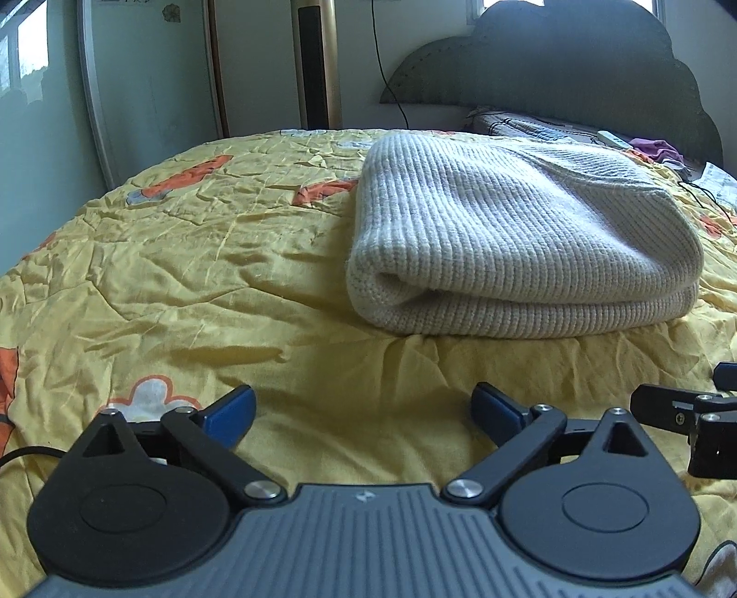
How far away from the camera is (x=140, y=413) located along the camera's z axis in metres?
0.137

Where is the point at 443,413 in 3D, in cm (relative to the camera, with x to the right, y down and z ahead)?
(3.5, 4.7, 14.2)

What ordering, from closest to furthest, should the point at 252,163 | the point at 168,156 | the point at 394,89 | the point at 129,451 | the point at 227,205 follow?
the point at 129,451 → the point at 227,205 → the point at 252,163 → the point at 168,156 → the point at 394,89

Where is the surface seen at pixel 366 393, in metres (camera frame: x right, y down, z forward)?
(0.001, 0.039, 0.151)

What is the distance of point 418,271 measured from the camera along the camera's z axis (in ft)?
0.484

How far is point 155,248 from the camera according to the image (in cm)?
27.2

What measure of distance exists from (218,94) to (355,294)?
1.575 metres

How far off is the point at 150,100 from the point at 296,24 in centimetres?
53.9

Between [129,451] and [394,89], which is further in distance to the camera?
[394,89]

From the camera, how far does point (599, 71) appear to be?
3.315 feet

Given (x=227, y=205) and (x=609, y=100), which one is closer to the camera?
(x=227, y=205)

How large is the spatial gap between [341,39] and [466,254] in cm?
137.2

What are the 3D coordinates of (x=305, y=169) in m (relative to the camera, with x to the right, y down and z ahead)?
(-0.077, -0.181, 0.430)

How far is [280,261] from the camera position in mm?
235

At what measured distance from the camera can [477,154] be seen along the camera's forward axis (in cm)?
24.0

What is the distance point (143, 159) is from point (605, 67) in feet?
6.287

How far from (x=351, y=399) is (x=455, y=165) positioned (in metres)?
0.159

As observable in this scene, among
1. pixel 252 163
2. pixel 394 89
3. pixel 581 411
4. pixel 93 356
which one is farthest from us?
pixel 394 89

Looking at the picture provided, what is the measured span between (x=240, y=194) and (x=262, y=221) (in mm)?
95

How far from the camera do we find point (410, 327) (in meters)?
0.177

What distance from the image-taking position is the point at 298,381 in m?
0.156

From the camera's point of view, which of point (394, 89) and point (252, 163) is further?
point (394, 89)

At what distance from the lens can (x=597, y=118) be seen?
3.837ft
